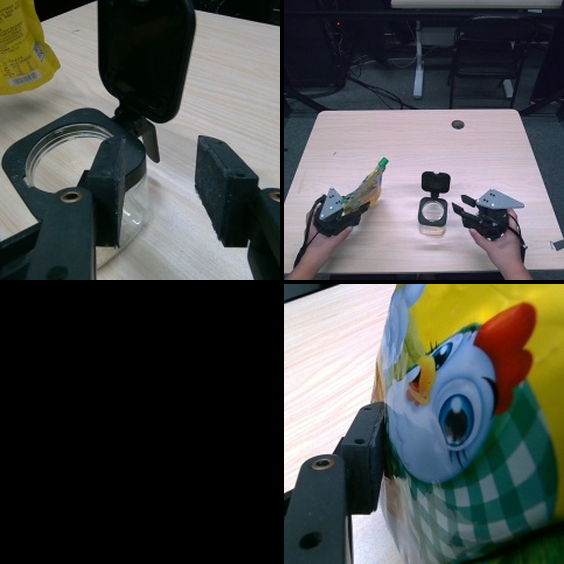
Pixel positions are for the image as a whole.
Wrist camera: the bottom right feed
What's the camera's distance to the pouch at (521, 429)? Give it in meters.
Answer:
The pouch at (521, 429) sits about 0.047 m away.
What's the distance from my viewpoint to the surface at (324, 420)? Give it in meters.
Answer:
0.227 m from the camera.
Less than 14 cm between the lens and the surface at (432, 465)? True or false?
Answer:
True.
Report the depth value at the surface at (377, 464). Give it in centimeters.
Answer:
Depth: 8.1 cm.
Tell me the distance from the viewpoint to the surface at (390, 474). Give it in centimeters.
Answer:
Its depth is about 8.7 cm.
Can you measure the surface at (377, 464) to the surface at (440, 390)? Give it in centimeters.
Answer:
Looks like 3.4 cm.
